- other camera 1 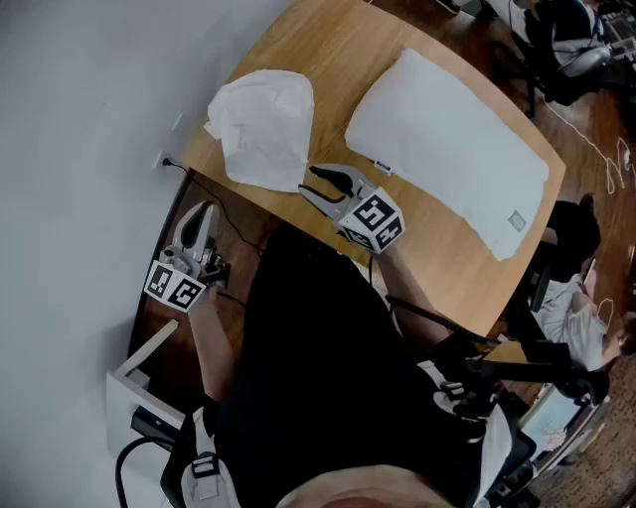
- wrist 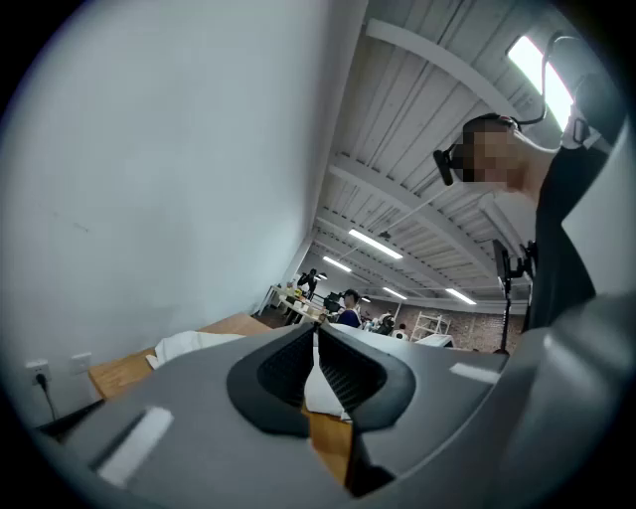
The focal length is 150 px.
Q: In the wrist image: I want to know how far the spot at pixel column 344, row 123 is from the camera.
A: 153 centimetres
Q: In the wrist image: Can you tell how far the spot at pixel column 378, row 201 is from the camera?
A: 258 centimetres
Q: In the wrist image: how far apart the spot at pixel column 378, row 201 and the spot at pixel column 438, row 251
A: 191 centimetres
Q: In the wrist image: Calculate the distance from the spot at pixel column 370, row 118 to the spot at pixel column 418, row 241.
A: 274 centimetres
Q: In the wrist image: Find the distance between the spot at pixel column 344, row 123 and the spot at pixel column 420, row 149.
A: 98 centimetres
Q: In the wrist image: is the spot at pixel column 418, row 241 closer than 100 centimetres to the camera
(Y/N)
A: N
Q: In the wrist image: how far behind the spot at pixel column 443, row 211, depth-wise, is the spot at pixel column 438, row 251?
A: 95 centimetres
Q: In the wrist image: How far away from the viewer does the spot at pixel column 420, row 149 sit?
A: 135 centimetres
